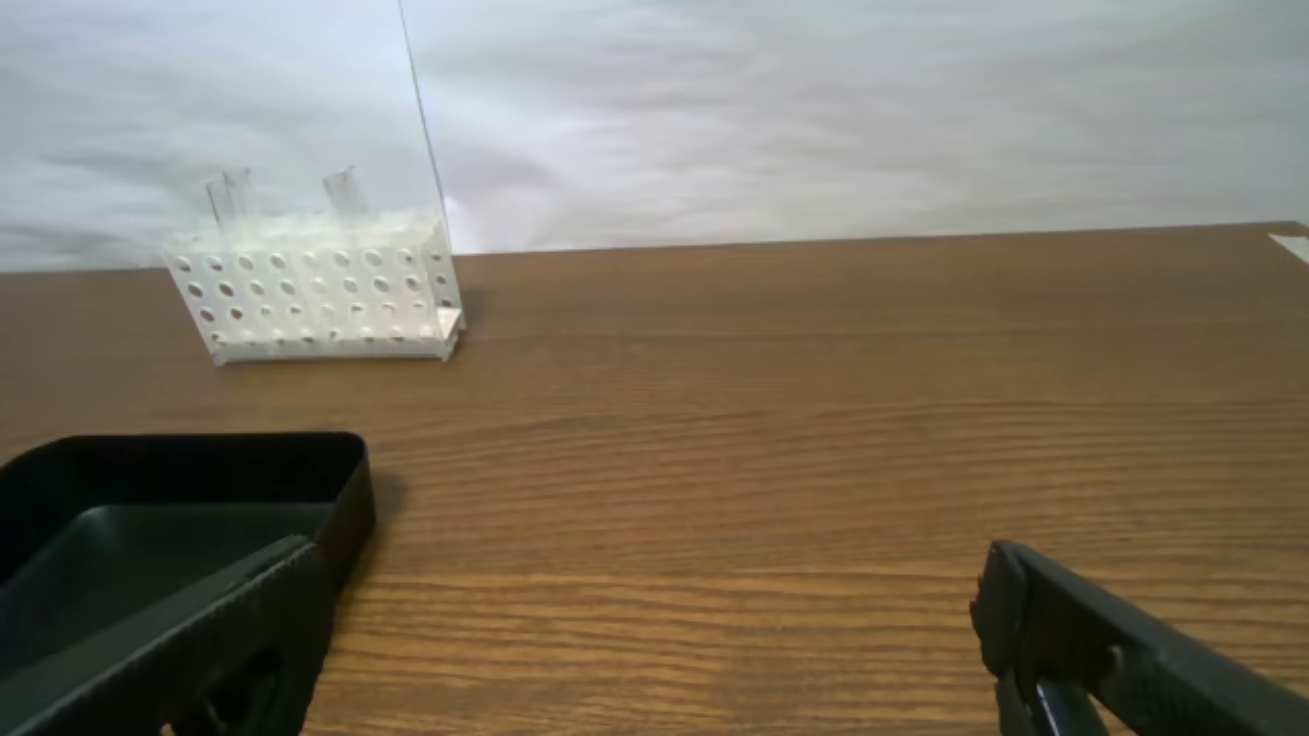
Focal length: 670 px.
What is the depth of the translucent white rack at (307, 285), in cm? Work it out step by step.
Real size ≈ 18.9 cm
Edge pixels: (171, 270), (451, 262)
Size in pixels = √((451 - 171)² + (270 - 262)²) = 280 px
Distance = focal length · real size / size in pixels = 670 · 18.9 / 280 = 45.2 cm
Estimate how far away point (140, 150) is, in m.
0.592
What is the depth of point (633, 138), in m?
0.581
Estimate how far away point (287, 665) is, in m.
0.090
